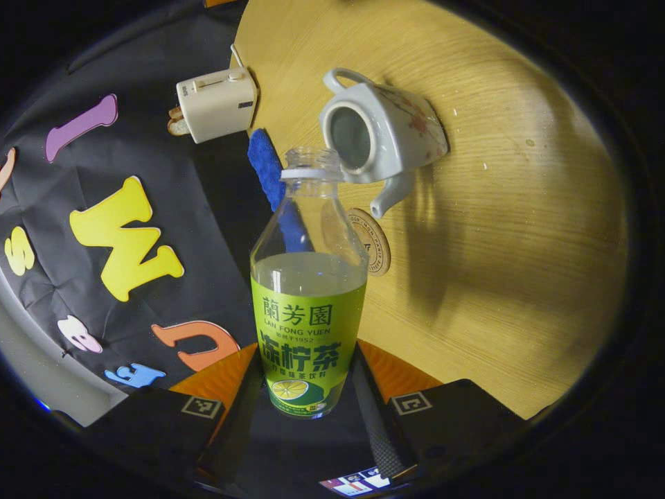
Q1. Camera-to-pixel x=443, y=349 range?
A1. The camera's distance to pixel x=443, y=349 comes out to 221 mm.

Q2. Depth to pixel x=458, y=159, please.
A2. Pixel x=458, y=159 sits 131 mm from the camera.

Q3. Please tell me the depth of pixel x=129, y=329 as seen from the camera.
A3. The range from the camera to pixel x=129, y=329 is 479 mm.

